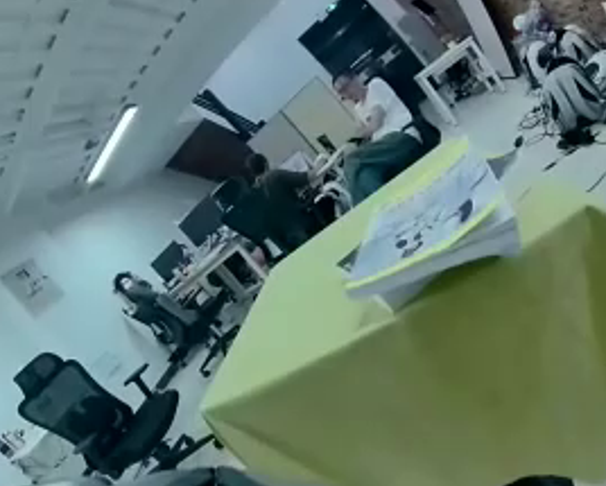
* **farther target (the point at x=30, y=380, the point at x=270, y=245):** The point at x=270, y=245
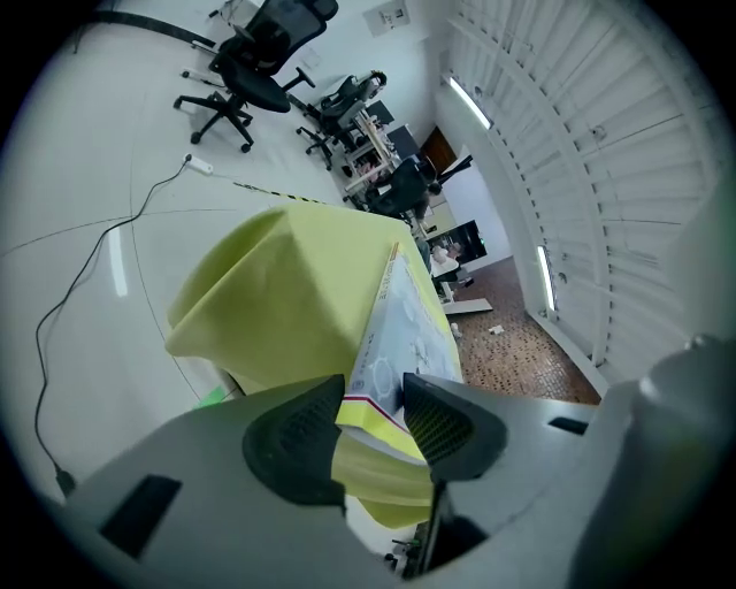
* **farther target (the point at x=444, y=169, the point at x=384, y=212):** The point at x=444, y=169
